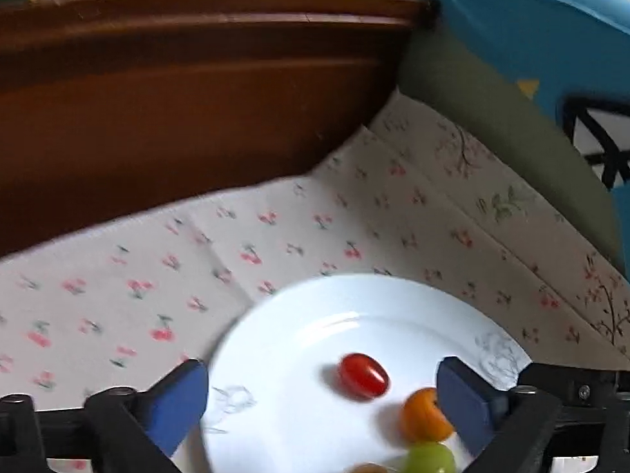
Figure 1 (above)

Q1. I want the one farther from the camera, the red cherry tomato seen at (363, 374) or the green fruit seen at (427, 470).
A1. My answer is the red cherry tomato.

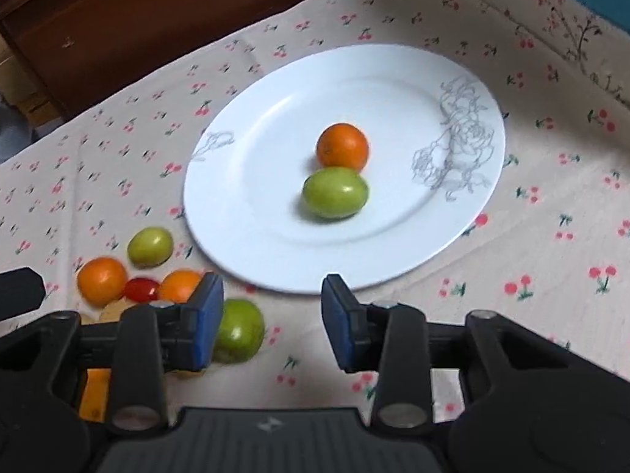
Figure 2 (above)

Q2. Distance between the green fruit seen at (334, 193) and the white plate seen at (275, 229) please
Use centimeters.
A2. Close to 4 centimeters.

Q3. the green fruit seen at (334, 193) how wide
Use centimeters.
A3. Around 4 centimeters, I'd say.

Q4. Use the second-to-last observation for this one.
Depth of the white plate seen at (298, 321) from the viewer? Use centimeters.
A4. 29 centimeters from the camera.

